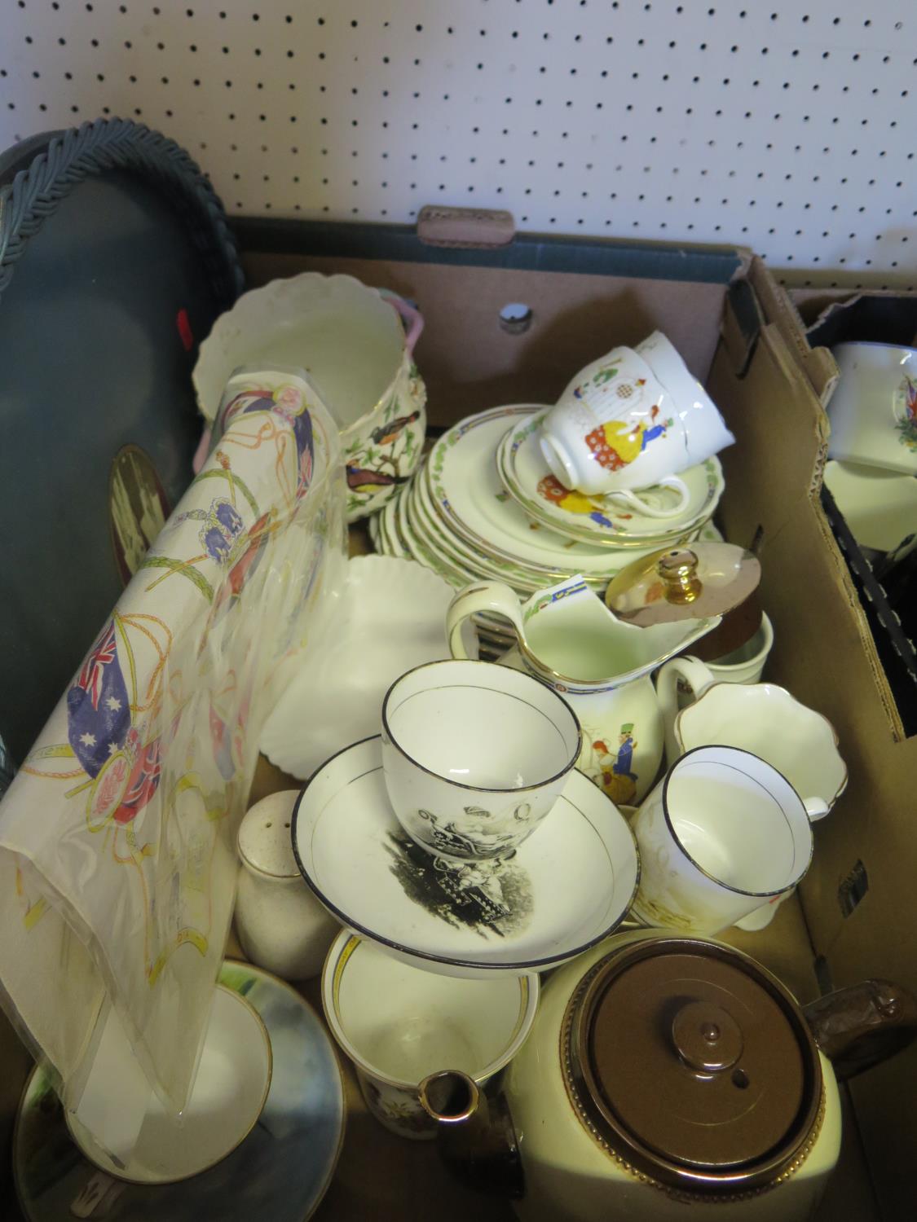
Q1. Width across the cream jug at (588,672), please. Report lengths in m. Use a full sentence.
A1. A grasp on the cream jug at (588,672) requires a jaw opening of about 0.105 meters.

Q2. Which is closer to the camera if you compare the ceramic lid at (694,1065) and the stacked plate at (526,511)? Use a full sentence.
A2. The nearer to the camera, of the ceramic lid at (694,1065) and the stacked plate at (526,511), is the ceramic lid.

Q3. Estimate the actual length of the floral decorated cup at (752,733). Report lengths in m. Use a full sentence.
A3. The overall length of the floral decorated cup at (752,733) works out to 0.096 meters.

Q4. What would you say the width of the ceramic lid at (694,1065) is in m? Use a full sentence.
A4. The width of the ceramic lid at (694,1065) is 0.094 meters.

